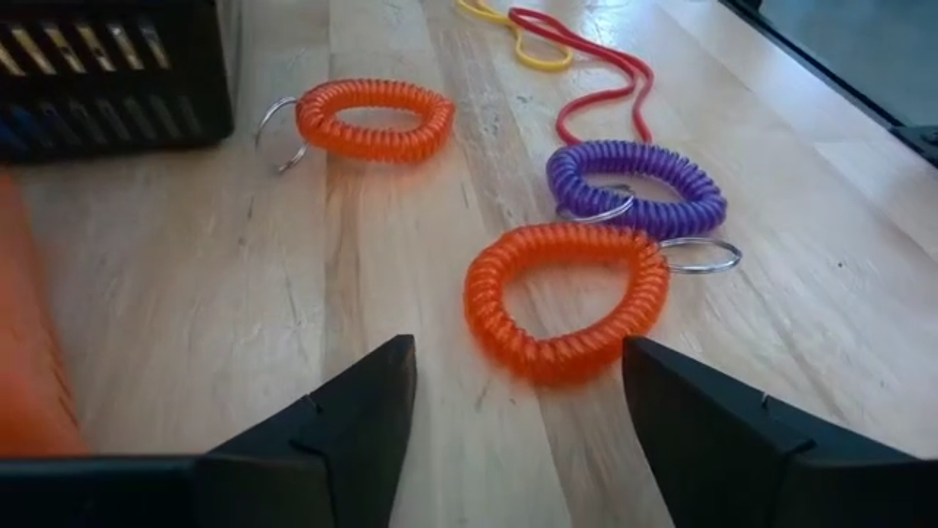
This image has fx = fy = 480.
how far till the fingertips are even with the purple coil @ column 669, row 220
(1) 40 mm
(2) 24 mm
1
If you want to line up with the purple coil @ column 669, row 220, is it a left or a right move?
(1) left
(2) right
2
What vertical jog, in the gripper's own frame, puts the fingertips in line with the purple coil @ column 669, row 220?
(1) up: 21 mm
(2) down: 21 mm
1
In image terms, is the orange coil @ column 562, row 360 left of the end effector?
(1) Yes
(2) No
2
